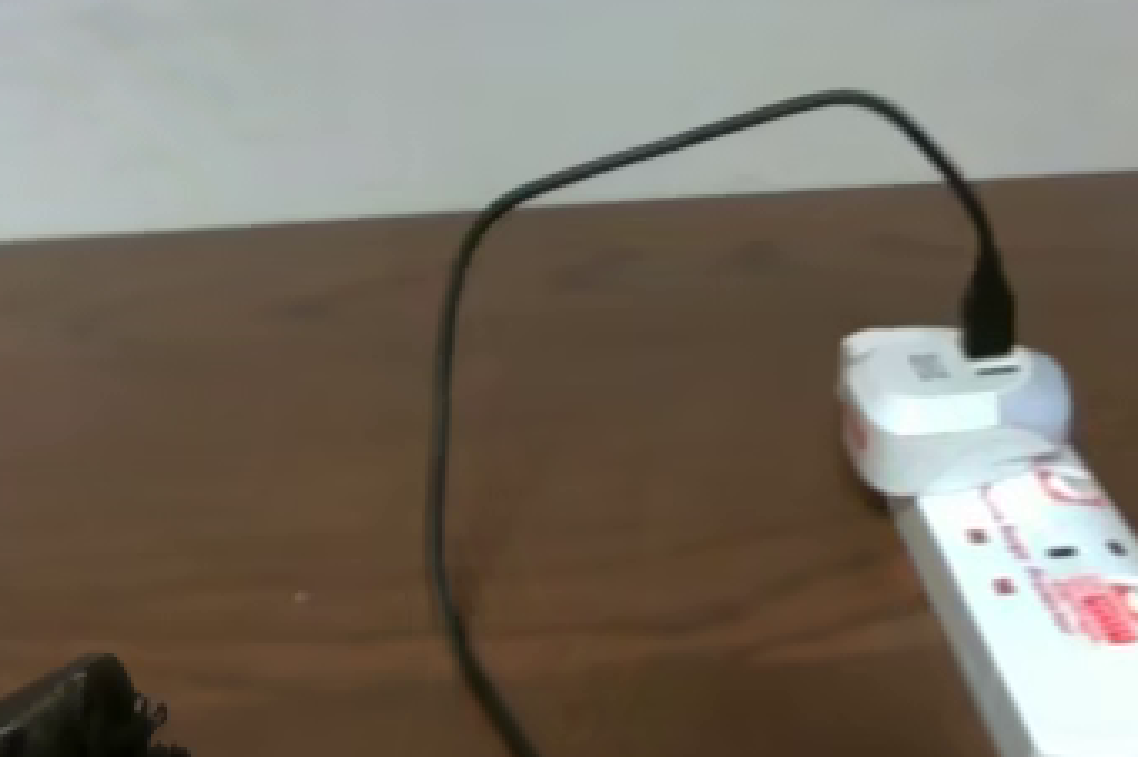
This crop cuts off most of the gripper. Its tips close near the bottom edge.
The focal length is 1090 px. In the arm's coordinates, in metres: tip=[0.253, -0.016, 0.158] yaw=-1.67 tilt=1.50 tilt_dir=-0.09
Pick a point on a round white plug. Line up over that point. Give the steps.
Round white plug: pixel (938, 393)
Where the gripper would land: below the image
Gap right in the image ≈ 0.075 m
Gap up in the image ≈ 0.223 m
Image right, in the arm's axes = (cos(yaw), sin(yaw)) = (cos(-1.67), sin(-1.67)) = (-0.099, -0.995)
Image up, in the arm's axes = (-sin(yaw), cos(yaw)) = (0.995, -0.099)
Move = gap right × image right + gap up × image up = 0.075 × (-0.099, -0.995) + 0.223 × (0.995, -0.099) = (0.214, -0.097) m
New position = tip + move = (0.253, -0.016) + (0.214, -0.097) = (0.467, -0.113) m
Distance to move = √(0.214² + (-0.097)²) = 0.235 m
Already lined up (within 0.02 m)? 0.235 ≥ 0.02, so no
